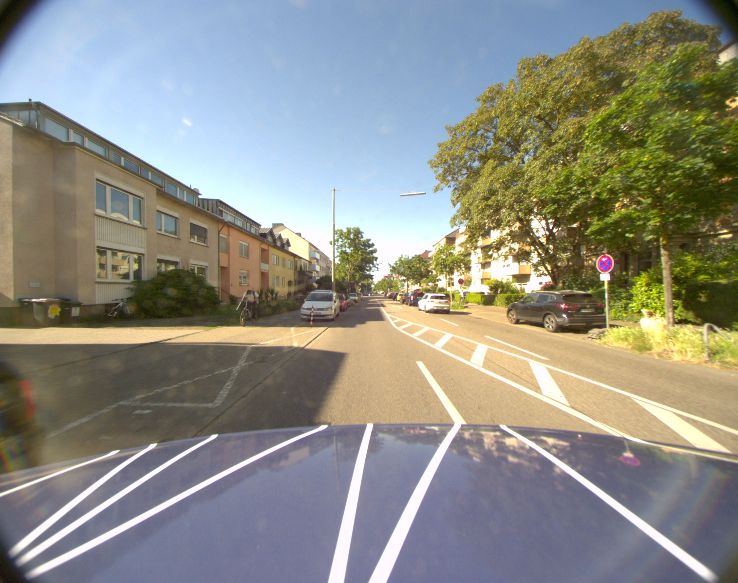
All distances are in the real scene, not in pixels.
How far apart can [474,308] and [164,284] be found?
23824 mm

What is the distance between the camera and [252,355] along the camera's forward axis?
23.0ft

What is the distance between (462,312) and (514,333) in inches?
407

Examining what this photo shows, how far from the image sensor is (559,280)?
15968 mm

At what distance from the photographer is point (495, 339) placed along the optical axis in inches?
357

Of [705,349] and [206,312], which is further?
[206,312]

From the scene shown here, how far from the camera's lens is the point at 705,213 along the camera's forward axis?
19.8 ft

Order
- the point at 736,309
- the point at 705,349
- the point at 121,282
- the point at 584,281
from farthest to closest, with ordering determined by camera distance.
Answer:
the point at 584,281 > the point at 121,282 > the point at 736,309 > the point at 705,349

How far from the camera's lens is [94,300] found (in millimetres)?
11784

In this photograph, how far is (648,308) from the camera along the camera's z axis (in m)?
11.0

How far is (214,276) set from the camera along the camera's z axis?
2244 cm

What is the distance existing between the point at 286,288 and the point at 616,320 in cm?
3795

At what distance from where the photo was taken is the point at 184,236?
18.8m

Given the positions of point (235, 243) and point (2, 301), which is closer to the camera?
point (2, 301)

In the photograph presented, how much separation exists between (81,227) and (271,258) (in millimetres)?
23361

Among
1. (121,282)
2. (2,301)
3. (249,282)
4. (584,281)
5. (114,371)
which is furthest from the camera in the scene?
(249,282)

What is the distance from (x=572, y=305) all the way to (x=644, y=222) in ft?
10.6

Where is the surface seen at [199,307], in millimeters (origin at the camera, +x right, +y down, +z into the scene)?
(-9877, 765, 14971)

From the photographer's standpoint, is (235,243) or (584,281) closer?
(584,281)

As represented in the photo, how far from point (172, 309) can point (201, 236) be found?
937cm

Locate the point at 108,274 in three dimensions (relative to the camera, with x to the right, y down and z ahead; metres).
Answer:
(-15.03, -1.15, 14.89)

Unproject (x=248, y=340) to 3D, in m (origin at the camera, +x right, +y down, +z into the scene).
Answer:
(-4.17, 1.56, 8.87)

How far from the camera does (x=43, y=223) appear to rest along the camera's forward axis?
10752mm
